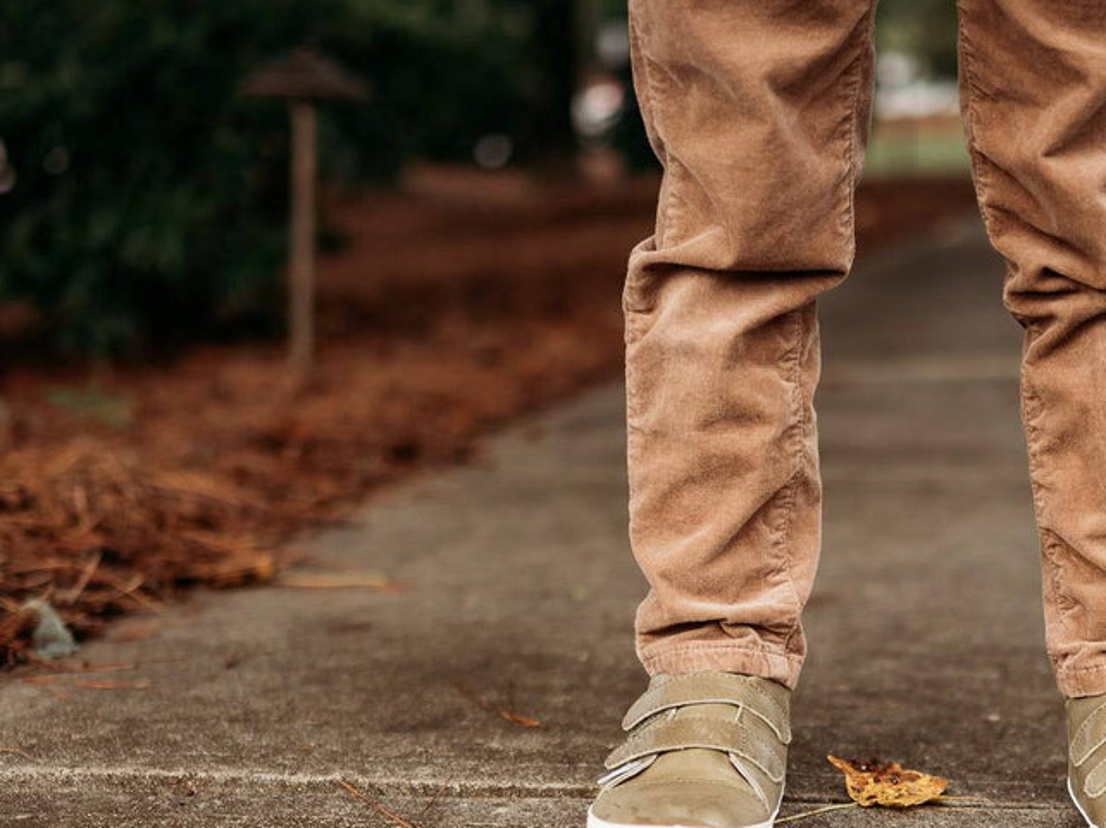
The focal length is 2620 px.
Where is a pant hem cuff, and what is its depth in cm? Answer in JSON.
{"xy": [724, 661], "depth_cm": 110.0}
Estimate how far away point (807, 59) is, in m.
1.044
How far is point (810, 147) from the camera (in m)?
1.064
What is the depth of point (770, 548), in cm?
111.5
